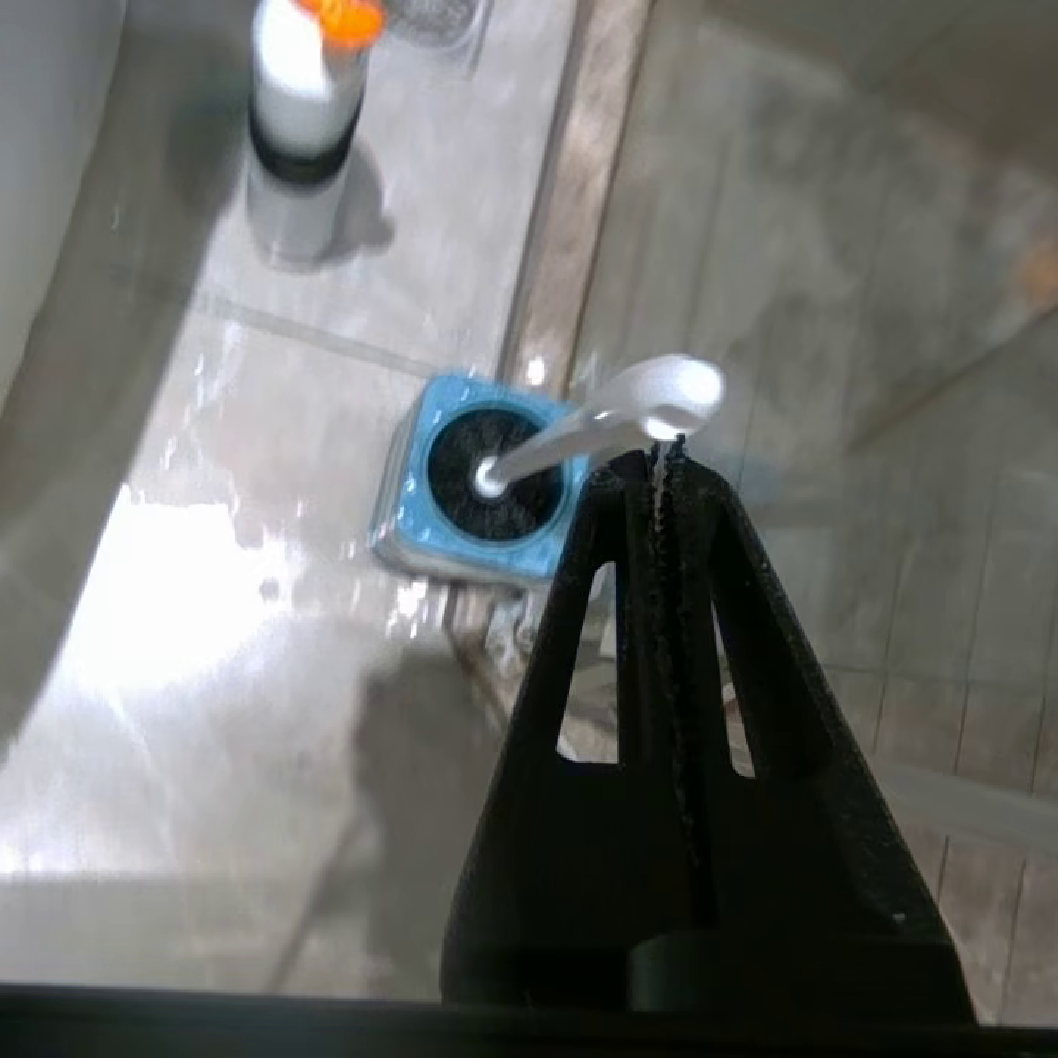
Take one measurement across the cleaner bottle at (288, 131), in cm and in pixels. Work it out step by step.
Actual span ≈ 5.6 cm
Opposite edges: (250, 130), (353, 134)
Apparent span = √((353 − 250)² + (134 − 130)²) = 103 px
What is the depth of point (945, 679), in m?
0.789
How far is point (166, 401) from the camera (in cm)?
66.0
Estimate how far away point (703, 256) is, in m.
0.764
